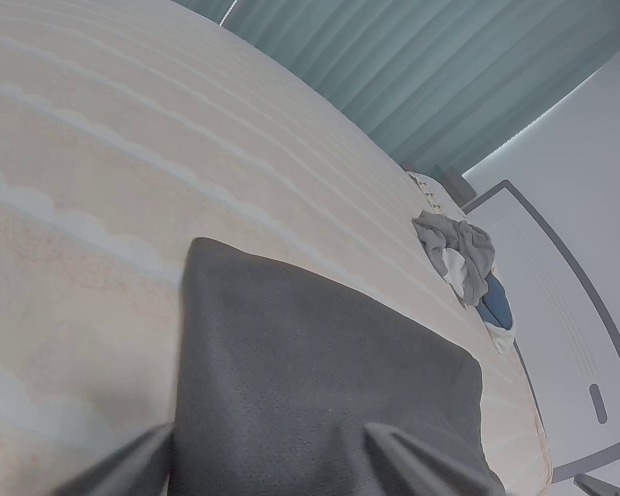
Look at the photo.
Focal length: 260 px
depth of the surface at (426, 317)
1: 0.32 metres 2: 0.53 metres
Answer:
1
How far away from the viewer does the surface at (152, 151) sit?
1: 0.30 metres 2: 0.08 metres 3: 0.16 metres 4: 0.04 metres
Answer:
3
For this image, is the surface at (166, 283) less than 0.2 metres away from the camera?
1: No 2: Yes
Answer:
2
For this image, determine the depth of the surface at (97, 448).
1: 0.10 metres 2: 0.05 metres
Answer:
2
